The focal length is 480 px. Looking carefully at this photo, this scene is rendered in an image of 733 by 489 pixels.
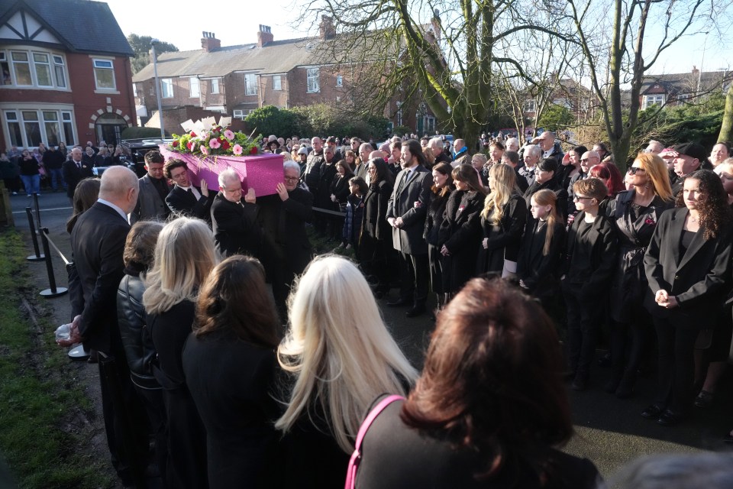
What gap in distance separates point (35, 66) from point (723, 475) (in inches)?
1439

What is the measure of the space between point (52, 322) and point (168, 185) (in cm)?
231

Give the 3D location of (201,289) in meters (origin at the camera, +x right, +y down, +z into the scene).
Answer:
(-0.81, 0.22, 2.38)

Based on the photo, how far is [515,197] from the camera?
5000 millimetres

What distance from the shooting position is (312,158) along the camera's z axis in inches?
418

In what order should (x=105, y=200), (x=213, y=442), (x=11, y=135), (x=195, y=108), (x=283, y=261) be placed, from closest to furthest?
(x=213, y=442) < (x=105, y=200) < (x=283, y=261) < (x=11, y=135) < (x=195, y=108)

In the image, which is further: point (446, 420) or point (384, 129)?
point (384, 129)

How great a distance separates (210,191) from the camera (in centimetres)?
635

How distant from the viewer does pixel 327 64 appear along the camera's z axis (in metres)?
12.0

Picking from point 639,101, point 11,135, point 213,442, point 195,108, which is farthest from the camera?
point 195,108

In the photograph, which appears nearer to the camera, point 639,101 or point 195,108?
point 639,101

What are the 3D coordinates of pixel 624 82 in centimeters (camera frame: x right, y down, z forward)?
(487, -305, 912)

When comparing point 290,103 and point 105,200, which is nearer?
point 105,200

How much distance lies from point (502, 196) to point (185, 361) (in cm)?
376

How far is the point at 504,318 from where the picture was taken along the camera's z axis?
118 cm

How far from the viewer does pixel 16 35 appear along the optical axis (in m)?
28.4

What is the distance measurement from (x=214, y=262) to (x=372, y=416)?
1.69 metres

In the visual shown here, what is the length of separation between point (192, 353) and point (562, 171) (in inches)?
272

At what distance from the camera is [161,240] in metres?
2.69

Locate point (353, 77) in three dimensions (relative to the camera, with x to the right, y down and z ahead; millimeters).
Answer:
(-341, -4262, 12320)

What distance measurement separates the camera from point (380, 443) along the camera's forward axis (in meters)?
1.32

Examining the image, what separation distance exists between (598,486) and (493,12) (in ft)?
34.1

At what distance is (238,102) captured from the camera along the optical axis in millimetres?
49906
